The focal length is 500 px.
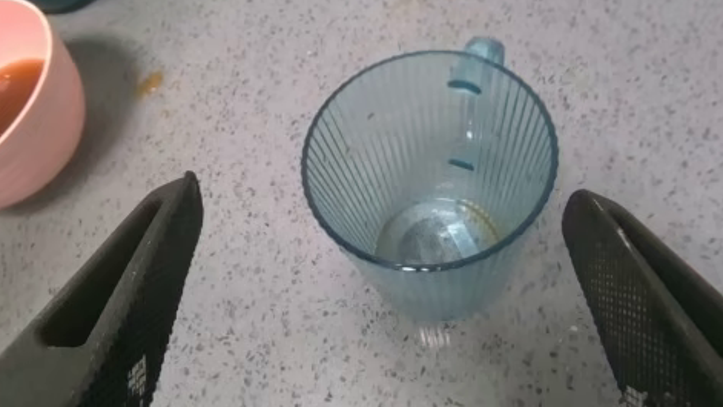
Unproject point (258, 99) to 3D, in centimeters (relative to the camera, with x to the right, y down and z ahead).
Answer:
(-6.9, -6.9, 33.3)

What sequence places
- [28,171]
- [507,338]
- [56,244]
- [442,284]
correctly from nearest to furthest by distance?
[442,284] < [507,338] < [28,171] < [56,244]

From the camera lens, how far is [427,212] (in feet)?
0.893

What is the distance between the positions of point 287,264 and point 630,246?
20.2 centimetres

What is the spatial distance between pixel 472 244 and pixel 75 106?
0.256 meters

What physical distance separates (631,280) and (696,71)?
0.246 m

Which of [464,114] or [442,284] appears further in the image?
[464,114]

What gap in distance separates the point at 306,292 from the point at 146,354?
0.181 meters

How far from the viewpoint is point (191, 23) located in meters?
0.378

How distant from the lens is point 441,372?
0.237 meters

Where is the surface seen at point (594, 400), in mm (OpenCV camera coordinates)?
(103, 87, 221)

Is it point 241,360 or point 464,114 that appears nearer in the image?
point 464,114

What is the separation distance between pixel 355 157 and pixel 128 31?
0.277 m

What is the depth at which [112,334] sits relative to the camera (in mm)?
77

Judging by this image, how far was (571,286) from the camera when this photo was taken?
0.244 m

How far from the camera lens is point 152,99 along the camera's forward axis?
0.351 meters

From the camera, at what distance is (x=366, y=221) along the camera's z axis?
249 millimetres

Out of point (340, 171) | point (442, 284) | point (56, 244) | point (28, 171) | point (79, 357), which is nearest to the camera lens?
point (79, 357)

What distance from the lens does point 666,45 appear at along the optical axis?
29.5 centimetres

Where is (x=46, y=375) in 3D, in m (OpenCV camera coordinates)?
(-0.046, 0.025, 0.069)

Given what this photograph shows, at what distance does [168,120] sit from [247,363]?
0.590 feet

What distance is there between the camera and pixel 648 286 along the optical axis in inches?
3.57
